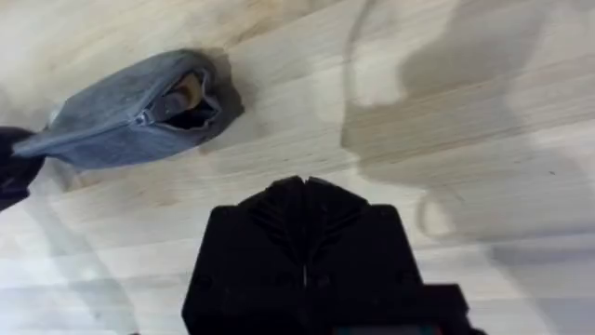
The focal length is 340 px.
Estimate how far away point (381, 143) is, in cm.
29.4
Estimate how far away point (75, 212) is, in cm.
46.3
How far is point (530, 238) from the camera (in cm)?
27.8
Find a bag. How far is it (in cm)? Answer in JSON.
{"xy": [121, 117], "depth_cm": 27.3}
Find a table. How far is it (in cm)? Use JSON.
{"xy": [465, 140], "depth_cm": 27.1}
